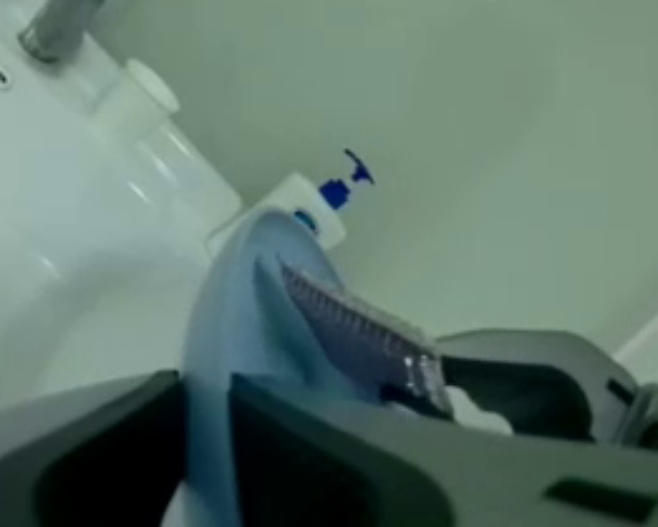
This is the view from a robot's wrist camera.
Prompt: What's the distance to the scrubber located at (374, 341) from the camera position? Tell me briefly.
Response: 17.9 centimetres.

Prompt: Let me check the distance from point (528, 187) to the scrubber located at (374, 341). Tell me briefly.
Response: Around 65.2 centimetres.

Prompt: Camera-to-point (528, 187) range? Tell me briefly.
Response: Roughly 70.4 centimetres.

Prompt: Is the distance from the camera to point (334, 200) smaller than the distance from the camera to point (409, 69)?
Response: yes

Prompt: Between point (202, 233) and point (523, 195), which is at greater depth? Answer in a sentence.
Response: The farther one is point (523, 195).

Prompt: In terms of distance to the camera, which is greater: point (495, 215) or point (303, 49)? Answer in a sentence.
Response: The more distant is point (495, 215).

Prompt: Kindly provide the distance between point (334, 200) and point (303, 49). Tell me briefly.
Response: Estimated: 26.5 centimetres.

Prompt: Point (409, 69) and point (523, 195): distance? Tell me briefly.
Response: ~32.3 centimetres

